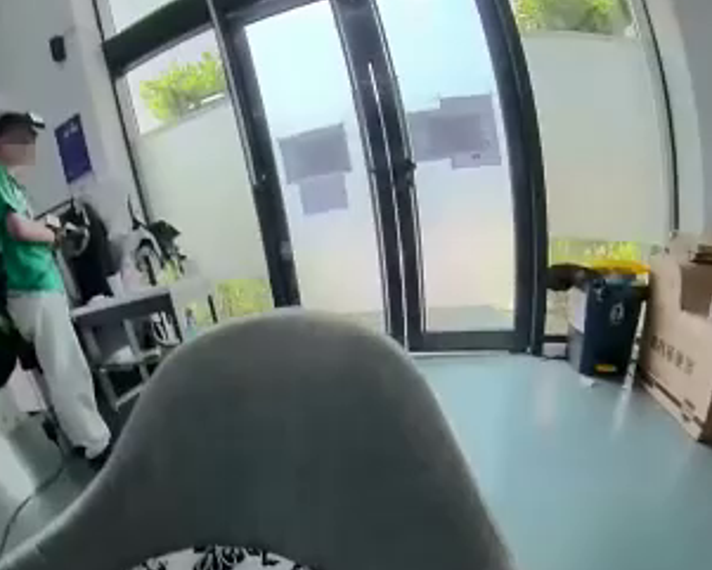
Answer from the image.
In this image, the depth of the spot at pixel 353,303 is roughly 248 centimetres.
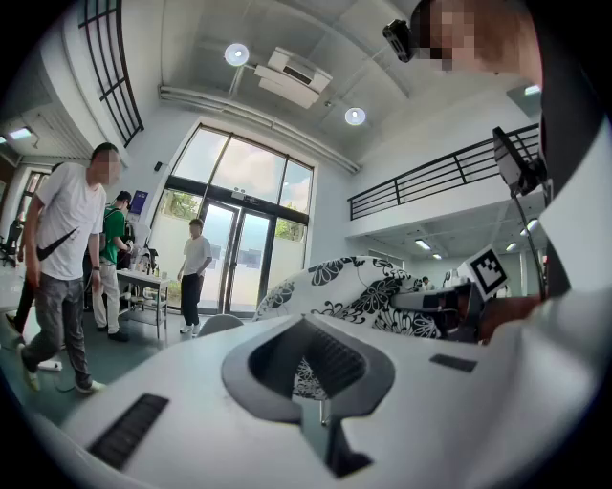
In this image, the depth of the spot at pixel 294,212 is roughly 366 centimetres.
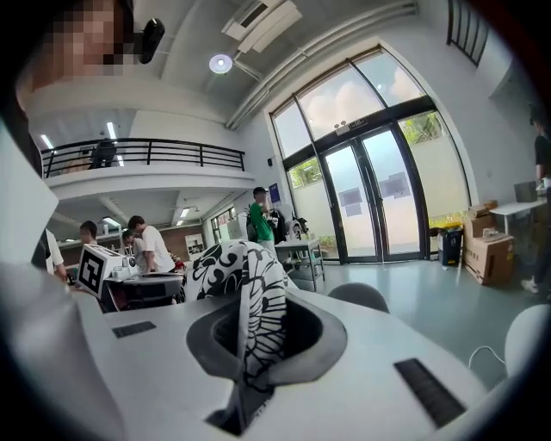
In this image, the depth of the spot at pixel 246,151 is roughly 367 centimetres.
